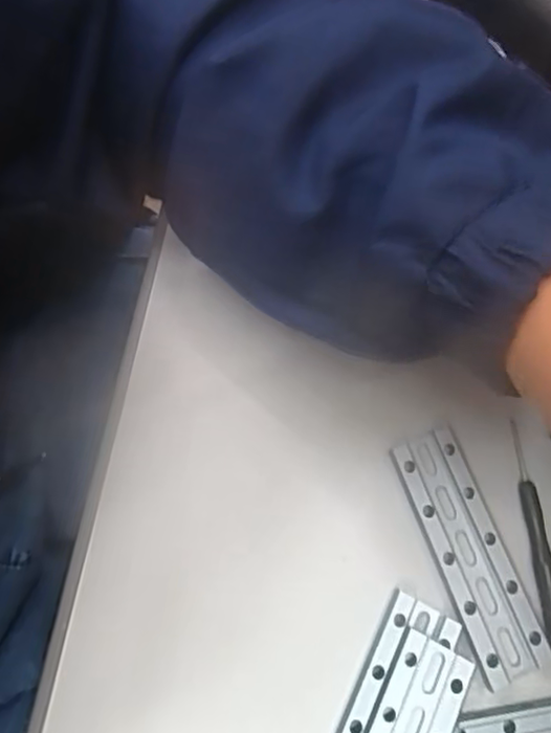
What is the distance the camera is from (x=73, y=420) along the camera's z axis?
400 millimetres

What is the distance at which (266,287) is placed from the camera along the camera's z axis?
21.5cm

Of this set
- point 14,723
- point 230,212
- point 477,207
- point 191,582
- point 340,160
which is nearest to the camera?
point 477,207

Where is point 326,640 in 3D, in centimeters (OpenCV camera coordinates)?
(1.8, 8.8, 22.6)

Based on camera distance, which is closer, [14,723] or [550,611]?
[550,611]

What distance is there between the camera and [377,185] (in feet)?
0.595

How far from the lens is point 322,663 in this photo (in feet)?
0.735

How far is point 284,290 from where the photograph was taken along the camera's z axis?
0.695ft

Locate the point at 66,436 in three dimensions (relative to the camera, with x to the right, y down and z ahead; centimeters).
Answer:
(-12.2, 3.7, 39.9)

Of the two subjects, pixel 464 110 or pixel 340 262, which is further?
pixel 340 262

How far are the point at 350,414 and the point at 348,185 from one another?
9.4 cm

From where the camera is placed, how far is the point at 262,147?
0.620 ft

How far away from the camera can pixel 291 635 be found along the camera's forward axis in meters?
0.229

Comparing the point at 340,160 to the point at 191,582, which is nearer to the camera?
the point at 340,160

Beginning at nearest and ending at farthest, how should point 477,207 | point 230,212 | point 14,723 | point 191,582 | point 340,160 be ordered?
point 477,207 → point 340,160 → point 230,212 → point 191,582 → point 14,723

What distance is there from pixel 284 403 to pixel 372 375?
1.40 inches

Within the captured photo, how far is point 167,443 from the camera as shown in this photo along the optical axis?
0.245m

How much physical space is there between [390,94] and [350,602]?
0.168 m

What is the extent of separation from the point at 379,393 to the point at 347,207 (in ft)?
0.274

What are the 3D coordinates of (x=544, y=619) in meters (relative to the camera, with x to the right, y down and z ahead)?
(0.090, 0.082, 0.218)

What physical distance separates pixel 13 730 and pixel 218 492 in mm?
211

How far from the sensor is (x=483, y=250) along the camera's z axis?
15.3 cm

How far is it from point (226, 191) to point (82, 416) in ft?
0.770
